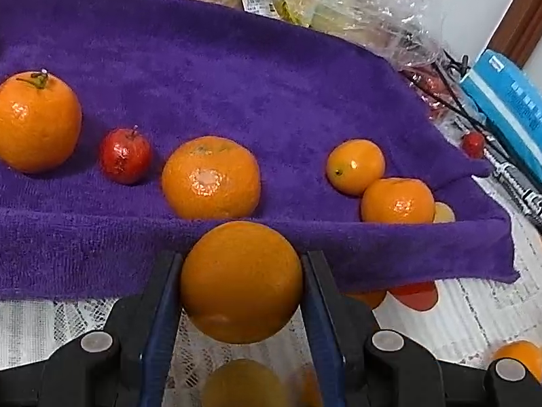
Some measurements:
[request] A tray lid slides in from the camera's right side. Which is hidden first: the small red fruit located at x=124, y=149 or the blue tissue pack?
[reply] the blue tissue pack
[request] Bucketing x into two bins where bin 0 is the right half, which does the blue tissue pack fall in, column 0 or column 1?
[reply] column 0
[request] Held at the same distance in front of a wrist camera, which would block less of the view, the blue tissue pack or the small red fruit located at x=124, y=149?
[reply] the small red fruit
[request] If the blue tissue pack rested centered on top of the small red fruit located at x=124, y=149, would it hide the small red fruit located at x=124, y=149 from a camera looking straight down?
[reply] yes
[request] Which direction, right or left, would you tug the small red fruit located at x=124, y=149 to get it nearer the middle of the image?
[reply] right
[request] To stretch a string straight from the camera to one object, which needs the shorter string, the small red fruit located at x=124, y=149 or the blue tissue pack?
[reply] the small red fruit
